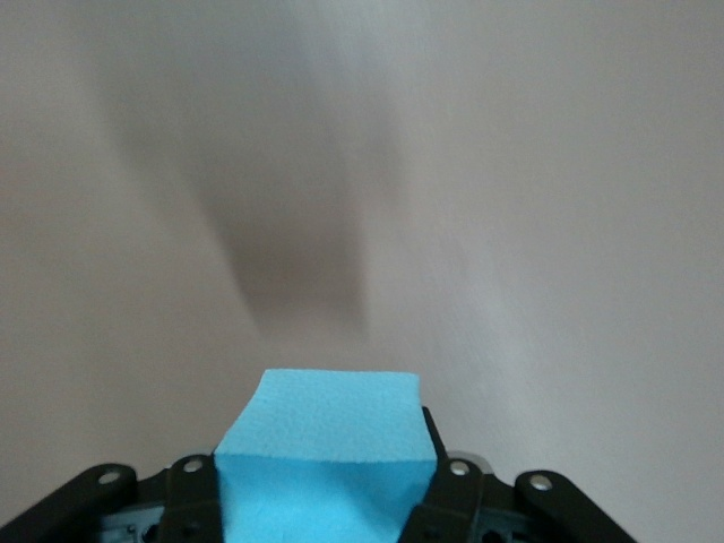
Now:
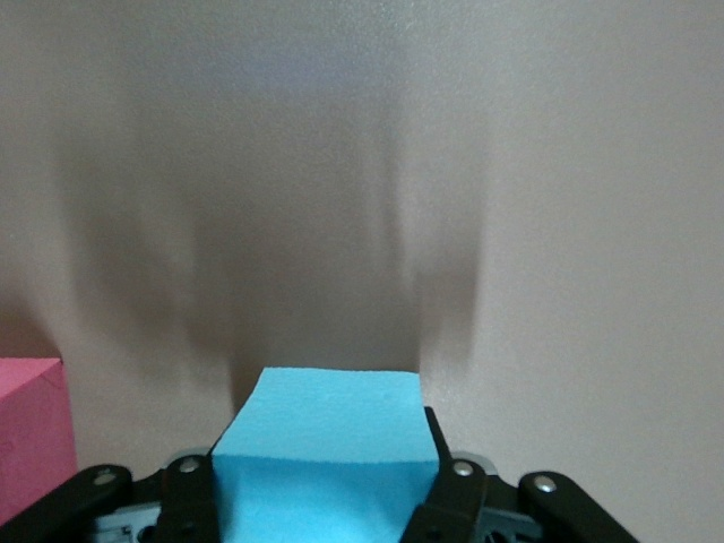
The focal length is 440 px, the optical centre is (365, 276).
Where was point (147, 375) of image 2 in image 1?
out of view
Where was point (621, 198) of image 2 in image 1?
hidden
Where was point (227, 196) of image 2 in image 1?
out of view
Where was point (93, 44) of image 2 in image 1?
hidden
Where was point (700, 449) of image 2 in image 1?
out of view
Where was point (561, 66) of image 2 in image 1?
hidden
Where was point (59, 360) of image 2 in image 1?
out of view
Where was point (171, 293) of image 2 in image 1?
out of view
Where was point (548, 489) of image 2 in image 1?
on the gripper
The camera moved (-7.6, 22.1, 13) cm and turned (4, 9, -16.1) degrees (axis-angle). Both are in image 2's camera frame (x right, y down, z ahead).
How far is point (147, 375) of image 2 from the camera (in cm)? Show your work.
Same point in image 1: out of view, so can't triangulate
Estimated depth ≈ 16.1 cm
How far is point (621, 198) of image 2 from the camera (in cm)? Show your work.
Same point in image 1: hidden, so can't triangulate
Estimated depth ≈ 15.5 cm
